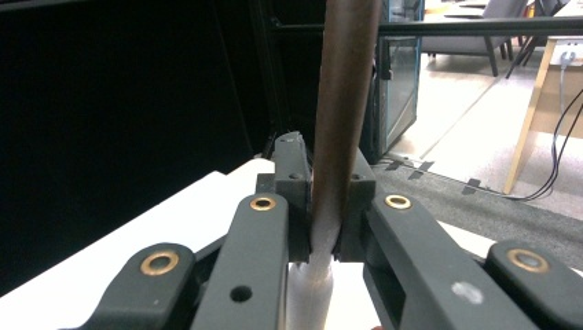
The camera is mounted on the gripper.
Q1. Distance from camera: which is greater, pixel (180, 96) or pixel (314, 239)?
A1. pixel (180, 96)

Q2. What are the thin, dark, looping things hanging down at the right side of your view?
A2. They are black cables.

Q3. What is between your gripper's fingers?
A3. A brown rod-like object

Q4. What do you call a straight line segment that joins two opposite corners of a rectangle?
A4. It is called a diagonal.

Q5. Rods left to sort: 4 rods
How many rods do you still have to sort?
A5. 4 rods

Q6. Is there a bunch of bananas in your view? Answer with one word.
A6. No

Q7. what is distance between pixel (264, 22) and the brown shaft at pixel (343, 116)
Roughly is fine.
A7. 1314 millimetres

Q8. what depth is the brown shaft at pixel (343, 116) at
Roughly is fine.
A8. 64 millimetres

